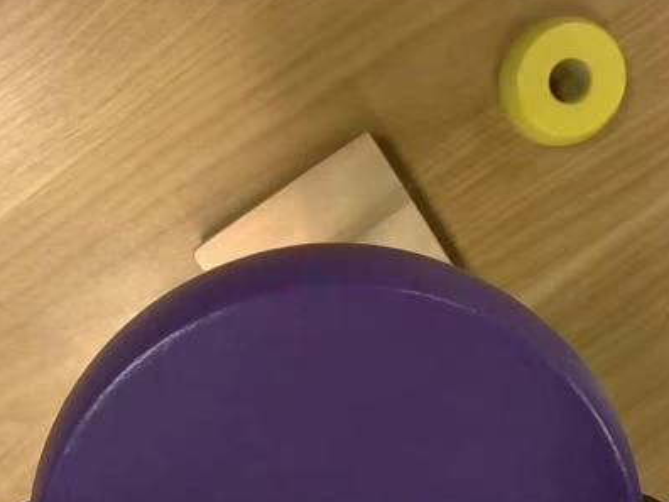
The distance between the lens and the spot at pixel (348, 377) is 7.1 cm.
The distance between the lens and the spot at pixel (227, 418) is 7.1 cm.
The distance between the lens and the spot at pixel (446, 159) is 28.2 cm.
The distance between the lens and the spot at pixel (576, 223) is 29.0 cm.
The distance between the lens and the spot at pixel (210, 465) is 7.2 cm.
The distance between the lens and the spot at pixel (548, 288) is 29.4 cm.
